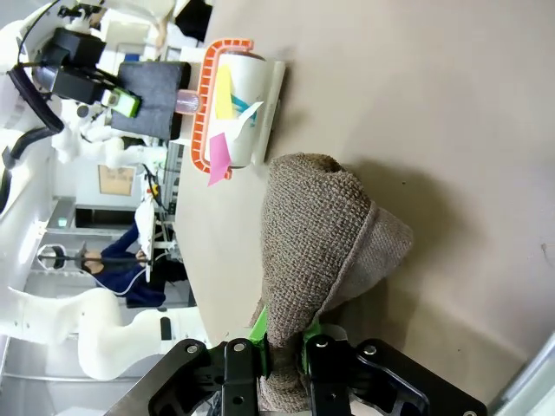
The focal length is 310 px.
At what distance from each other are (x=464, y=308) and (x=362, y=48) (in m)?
0.177

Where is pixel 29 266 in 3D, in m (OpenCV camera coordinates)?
(-3.487, 0.731, 3.431)

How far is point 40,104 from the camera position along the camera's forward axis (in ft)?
0.968

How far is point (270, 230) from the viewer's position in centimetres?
12.5

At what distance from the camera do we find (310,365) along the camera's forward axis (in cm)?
9.2

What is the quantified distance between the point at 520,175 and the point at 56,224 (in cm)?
581.4

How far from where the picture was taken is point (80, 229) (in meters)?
4.593

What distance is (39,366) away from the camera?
2.372m

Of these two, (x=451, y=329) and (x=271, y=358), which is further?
(x=451, y=329)

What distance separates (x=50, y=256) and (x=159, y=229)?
0.847 meters

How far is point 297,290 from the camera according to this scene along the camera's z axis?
11.1cm

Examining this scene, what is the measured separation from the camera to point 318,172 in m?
0.118

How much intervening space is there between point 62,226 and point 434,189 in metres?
5.706

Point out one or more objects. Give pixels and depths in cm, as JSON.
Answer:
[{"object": "cloth", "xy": [325, 235], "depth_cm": 11.0}, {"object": "roller", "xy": [235, 96], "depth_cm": 26.6}]

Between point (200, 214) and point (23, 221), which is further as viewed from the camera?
point (23, 221)

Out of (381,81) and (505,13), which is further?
(381,81)

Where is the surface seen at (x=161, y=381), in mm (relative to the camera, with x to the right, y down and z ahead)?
(-36, 52, 85)

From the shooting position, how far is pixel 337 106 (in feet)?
0.728
